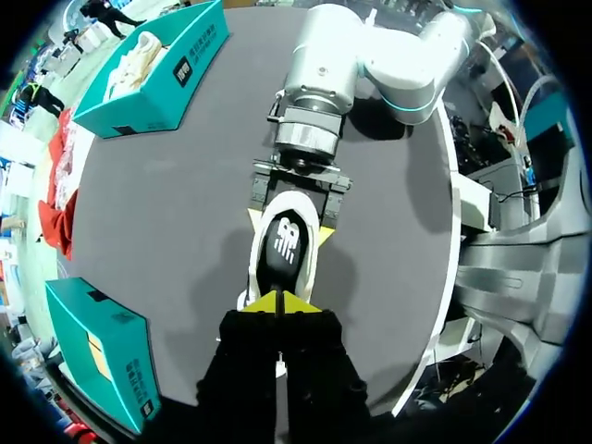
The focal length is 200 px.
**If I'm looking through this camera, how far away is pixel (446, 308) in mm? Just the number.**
310

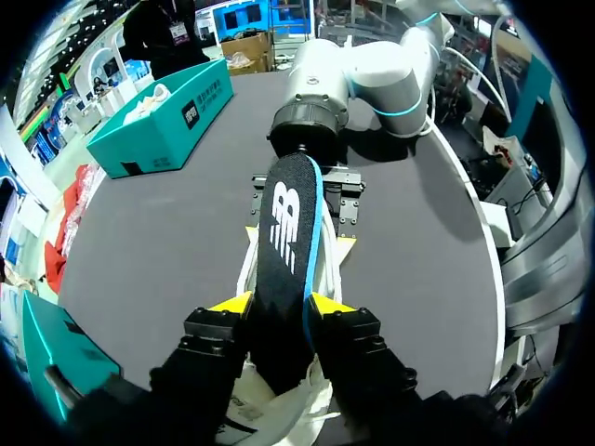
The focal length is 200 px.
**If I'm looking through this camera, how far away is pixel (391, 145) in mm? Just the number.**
357

